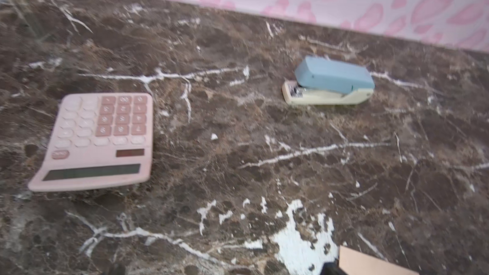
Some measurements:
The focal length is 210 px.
To centre the blue stapler by extending the frame, which side should I extend, left or right? right
Compared with the left side of the image, does the right side show less or more of the blue stapler? more
